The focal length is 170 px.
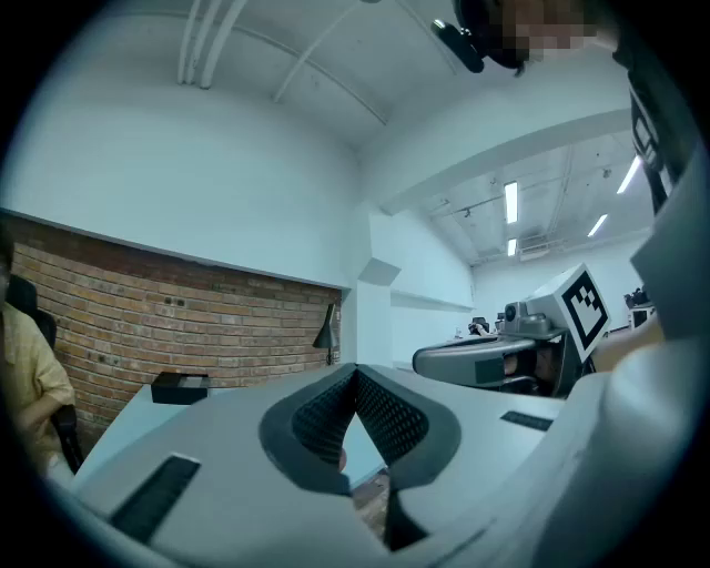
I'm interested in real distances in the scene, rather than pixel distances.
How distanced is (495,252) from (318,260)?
5962mm

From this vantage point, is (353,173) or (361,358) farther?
(353,173)

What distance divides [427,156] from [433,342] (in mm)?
2513

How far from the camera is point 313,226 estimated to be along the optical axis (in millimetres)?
1129

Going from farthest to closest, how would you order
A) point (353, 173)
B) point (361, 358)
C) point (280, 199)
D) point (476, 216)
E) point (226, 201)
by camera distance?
1. point (476, 216)
2. point (353, 173)
3. point (361, 358)
4. point (280, 199)
5. point (226, 201)

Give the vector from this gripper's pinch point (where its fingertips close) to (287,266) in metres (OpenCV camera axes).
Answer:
(-0.411, -0.145, 0.839)

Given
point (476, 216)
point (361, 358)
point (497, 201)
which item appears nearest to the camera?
point (361, 358)

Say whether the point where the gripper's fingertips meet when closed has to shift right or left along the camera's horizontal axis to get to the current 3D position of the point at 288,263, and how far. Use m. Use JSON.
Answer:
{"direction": "left", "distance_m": 0.407}

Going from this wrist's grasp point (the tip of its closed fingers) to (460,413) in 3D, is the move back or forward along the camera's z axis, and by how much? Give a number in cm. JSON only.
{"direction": "back", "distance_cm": 6.4}

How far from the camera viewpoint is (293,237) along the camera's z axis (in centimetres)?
100.5

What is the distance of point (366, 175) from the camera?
61.41 inches

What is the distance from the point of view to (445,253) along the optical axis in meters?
3.369

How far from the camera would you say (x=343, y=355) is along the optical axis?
1193 millimetres

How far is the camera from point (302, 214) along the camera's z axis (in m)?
1.079

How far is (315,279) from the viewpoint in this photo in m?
1.069

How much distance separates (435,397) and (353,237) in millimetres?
1347

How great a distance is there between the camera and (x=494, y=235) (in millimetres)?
3686

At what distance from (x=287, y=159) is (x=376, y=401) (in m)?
1.498

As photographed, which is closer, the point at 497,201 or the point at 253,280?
the point at 253,280

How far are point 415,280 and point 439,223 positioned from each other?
199.1 centimetres

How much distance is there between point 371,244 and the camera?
120.6 centimetres

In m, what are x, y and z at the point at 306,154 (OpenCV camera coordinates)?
(-0.419, -1.091, 1.194)

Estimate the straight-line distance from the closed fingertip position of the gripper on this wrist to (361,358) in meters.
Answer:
1.126

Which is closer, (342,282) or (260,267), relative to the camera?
(260,267)

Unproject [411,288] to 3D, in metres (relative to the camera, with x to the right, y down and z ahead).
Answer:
(0.666, 0.082, 1.956)

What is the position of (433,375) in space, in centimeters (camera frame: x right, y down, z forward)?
(6.6, 7.9, 12.4)

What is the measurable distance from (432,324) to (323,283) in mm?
2170
